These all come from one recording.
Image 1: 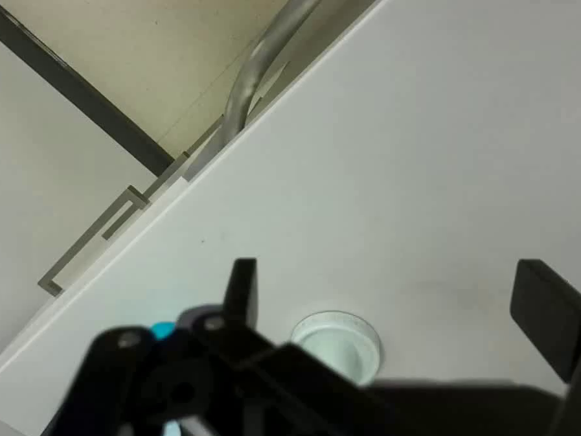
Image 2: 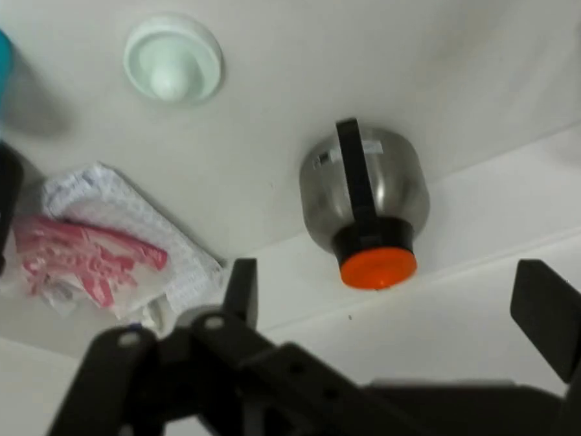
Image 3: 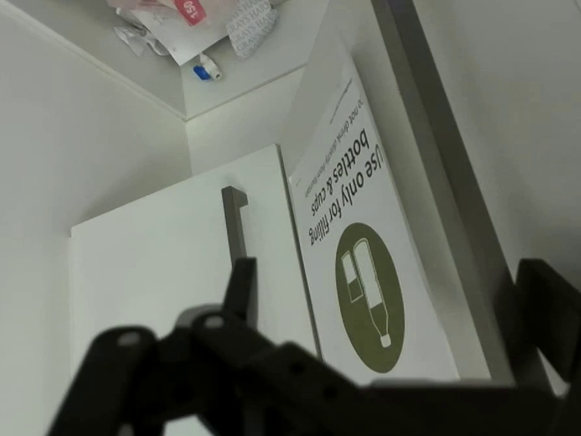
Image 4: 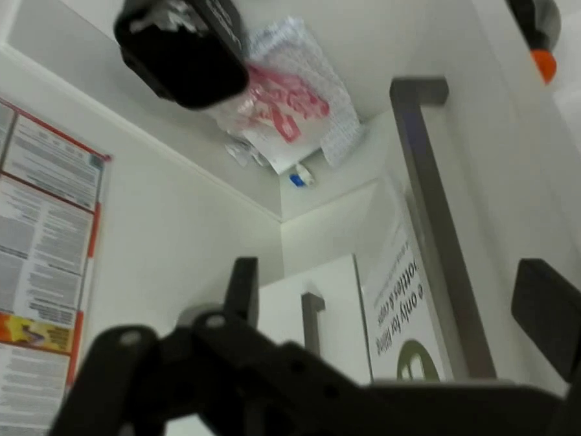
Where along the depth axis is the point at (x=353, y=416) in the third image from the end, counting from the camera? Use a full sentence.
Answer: Along the camera's viewing axis, the point at (x=353, y=416) in the third image from the end is 76 mm out.
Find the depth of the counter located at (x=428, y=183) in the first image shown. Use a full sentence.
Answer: The range from the camera to the counter located at (x=428, y=183) in the first image shown is 431 mm.
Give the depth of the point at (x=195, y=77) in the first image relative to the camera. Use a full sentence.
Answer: The picture puts the point at (x=195, y=77) in the first image at a depth of 1481 mm.
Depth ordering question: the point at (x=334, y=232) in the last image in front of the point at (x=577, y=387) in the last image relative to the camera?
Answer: no
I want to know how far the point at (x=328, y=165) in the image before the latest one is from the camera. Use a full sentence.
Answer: Along the camera's viewing axis, the point at (x=328, y=165) in the image before the latest one is 373 mm out.
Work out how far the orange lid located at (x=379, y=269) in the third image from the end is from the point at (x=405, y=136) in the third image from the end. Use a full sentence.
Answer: A straight line from the orange lid located at (x=379, y=269) in the third image from the end to the point at (x=405, y=136) in the third image from the end would be 198 mm long.
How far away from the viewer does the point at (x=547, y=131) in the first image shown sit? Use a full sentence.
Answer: The estimated depth of the point at (x=547, y=131) in the first image shown from the camera is 396 mm.
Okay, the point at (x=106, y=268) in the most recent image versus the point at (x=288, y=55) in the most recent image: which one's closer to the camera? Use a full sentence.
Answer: In the depth comparison of the point at (x=106, y=268) in the most recent image and the point at (x=288, y=55) in the most recent image, the closer one is the point at (x=106, y=268) in the most recent image.
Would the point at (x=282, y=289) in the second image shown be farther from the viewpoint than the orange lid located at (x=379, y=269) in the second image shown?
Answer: yes
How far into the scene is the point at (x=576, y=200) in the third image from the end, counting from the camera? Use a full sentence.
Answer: From where the picture was taken, the point at (x=576, y=200) in the third image from the end is about 593 mm away.
